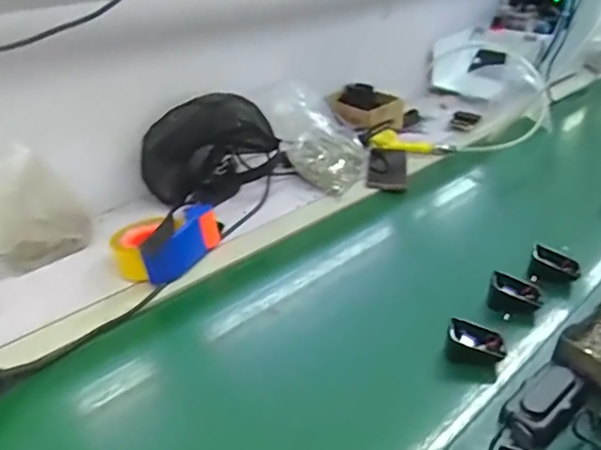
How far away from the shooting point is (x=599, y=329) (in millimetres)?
651

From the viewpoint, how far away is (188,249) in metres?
0.788

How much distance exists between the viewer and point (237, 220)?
94.8 cm

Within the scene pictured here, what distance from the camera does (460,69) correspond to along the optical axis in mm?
1719

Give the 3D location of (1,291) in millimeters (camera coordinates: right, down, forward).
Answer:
(-425, 94, 758)

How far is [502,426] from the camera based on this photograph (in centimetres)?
54.0

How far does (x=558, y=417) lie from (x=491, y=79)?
3.965 ft

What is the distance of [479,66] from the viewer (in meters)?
1.571

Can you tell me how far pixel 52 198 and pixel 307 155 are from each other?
0.466 meters

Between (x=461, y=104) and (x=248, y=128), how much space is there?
2.394 ft

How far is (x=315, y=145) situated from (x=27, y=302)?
0.564 m

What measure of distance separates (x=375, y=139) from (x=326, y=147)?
0.668 feet

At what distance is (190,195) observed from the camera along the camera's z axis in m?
0.936

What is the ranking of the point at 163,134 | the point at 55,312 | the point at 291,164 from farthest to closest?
the point at 291,164, the point at 163,134, the point at 55,312

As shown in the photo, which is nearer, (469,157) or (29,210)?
(29,210)

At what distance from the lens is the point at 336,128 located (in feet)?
3.494

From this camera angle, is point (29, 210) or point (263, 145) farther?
point (263, 145)

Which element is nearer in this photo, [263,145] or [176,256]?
[176,256]

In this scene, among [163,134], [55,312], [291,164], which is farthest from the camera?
[291,164]

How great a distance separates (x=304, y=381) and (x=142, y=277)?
317 millimetres

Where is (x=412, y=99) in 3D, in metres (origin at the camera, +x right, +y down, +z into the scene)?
(0.336, -0.376, 1.603)

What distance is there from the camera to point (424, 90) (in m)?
1.509

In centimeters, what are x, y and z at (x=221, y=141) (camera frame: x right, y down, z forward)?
(-15.3, -16.2, 103.0)
